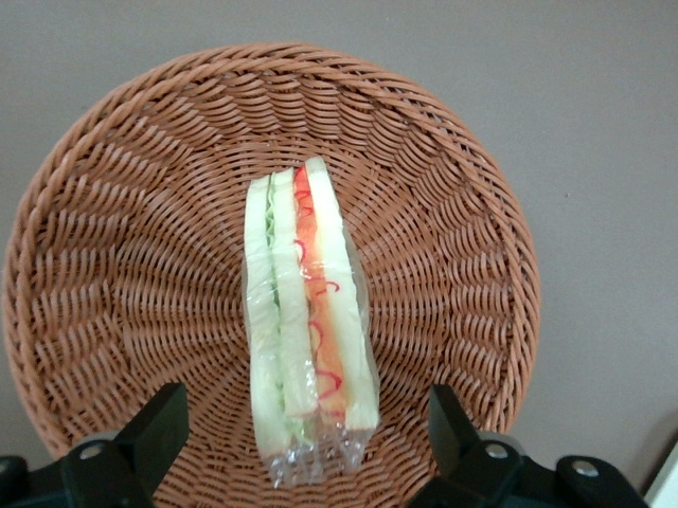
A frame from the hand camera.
How far should the end effector advance along its axis to be level with the basket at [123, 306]?
Around 10.2 cm.
What left/right and up/down correction puts the basket dead ahead of the jaws?
12.8 cm left, 0.6 cm up.
